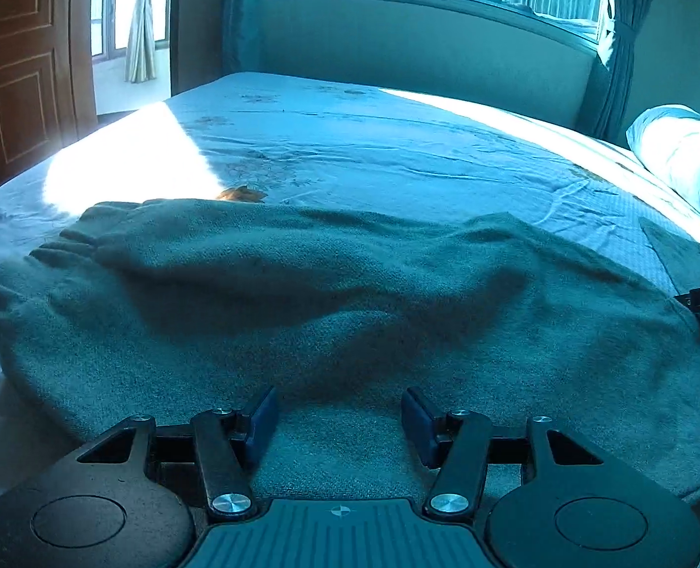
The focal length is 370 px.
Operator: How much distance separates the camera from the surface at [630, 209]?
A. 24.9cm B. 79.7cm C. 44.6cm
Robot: C
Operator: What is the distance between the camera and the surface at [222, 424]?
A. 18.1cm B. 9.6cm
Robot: B
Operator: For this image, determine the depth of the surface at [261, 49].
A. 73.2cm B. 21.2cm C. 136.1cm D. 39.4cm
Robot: C
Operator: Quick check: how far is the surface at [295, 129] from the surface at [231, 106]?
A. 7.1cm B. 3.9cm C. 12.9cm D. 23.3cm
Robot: D
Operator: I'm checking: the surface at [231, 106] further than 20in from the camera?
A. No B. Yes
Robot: B
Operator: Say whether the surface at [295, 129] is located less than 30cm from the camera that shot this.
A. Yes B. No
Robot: B
